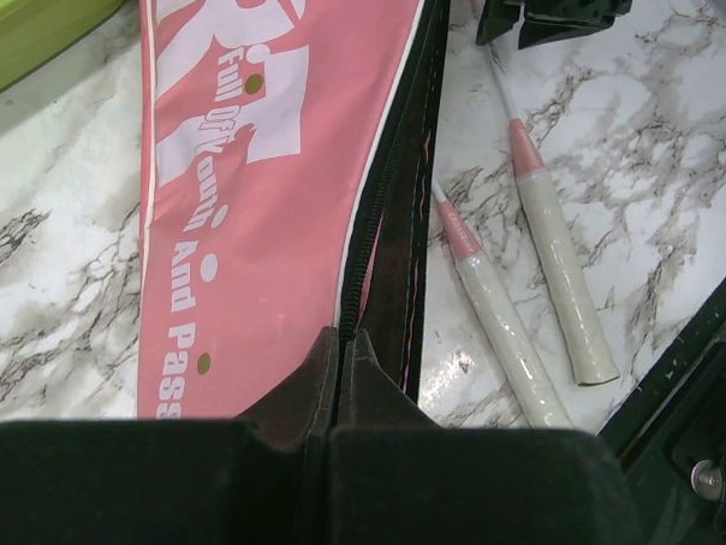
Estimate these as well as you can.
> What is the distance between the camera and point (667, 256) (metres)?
Looks like 0.384 m.
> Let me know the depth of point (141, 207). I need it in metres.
Point (141, 207) sits about 0.304 m away.
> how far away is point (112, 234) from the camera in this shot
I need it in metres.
Its depth is about 0.313 m.
